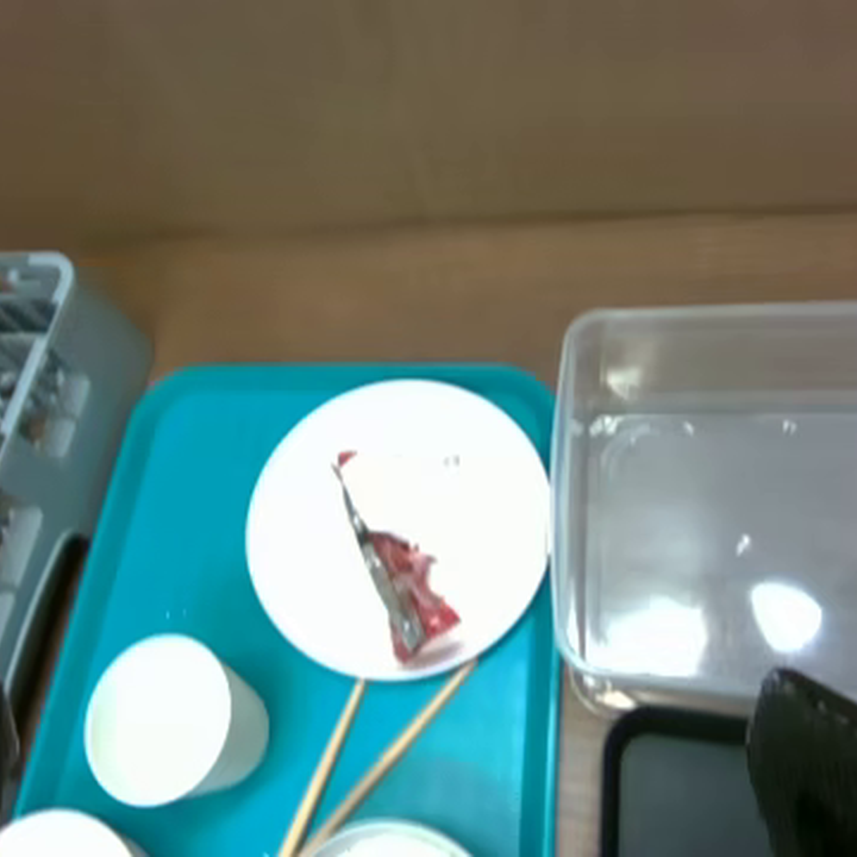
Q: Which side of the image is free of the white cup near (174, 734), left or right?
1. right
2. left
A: 1
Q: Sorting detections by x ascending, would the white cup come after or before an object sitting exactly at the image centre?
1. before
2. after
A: 1
